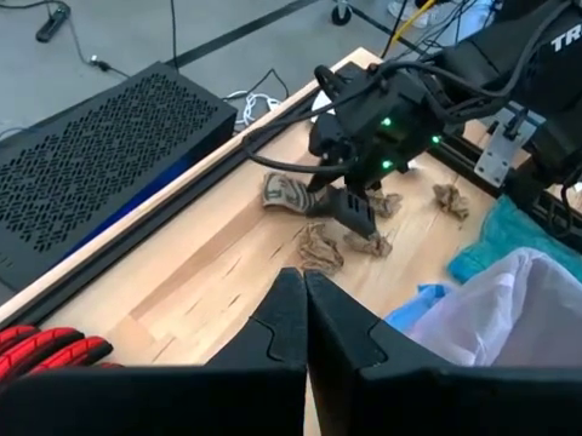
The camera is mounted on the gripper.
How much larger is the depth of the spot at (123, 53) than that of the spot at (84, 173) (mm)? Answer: Approximately 1114 mm.
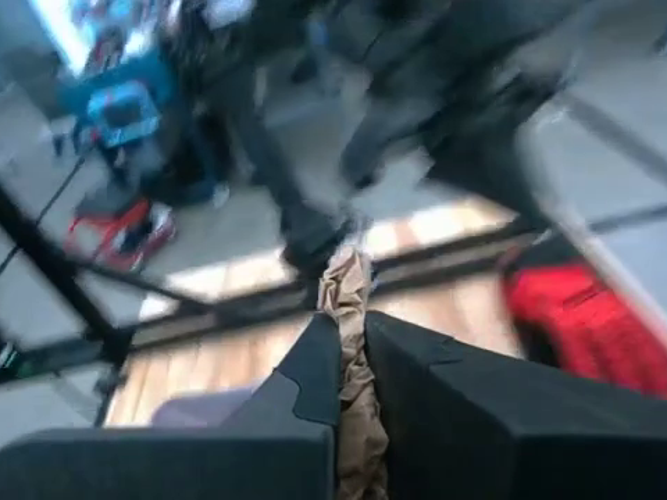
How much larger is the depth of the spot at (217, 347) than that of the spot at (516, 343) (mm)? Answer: Approximately 125 mm.
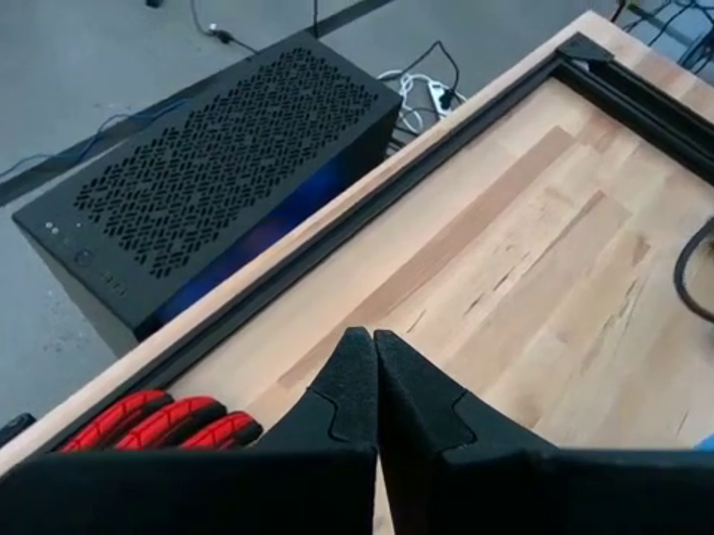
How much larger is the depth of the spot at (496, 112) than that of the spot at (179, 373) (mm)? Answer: Approximately 208 mm.
